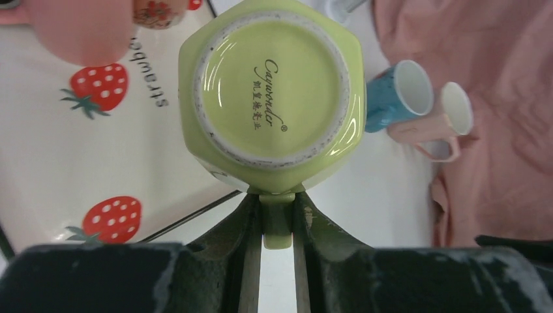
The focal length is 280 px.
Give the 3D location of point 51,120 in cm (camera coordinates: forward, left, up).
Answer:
(25.3, 20.8, 3.4)

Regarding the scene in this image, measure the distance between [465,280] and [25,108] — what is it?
32.9 cm

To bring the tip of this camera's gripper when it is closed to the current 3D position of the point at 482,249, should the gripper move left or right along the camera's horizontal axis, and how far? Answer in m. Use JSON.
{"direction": "right", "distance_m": 0.027}

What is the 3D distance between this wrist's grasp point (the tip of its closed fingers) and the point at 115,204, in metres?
0.197

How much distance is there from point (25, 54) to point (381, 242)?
49.0 cm

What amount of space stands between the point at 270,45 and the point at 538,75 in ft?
1.768

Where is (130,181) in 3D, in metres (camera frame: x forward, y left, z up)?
(0.276, 0.149, -0.024)

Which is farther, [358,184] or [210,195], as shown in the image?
[358,184]

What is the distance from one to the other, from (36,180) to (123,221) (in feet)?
0.253

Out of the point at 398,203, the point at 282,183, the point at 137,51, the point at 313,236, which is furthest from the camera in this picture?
the point at 398,203

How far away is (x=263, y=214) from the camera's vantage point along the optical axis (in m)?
0.121

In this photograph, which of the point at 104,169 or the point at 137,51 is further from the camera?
the point at 137,51

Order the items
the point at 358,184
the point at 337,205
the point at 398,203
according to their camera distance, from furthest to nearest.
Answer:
the point at 398,203, the point at 358,184, the point at 337,205

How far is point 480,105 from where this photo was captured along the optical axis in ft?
1.655

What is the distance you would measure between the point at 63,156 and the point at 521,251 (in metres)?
0.557

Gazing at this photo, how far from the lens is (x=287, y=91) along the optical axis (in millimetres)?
96

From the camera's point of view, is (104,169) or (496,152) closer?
(104,169)

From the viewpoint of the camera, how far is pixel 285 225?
126 millimetres

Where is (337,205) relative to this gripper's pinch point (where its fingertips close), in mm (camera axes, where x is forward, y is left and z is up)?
(262, -84, -52)

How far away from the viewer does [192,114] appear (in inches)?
3.74

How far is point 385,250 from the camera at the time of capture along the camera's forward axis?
0.034 metres

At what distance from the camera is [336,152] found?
0.333 feet

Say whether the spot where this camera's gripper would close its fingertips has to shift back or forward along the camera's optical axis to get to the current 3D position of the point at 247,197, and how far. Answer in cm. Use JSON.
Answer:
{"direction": "back", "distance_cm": 2.8}

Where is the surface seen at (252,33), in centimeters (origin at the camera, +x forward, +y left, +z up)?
(9.4, 1.0, 4.2)

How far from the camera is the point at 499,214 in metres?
0.485

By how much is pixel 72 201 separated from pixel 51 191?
0.058 ft

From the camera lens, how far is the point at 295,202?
118 mm
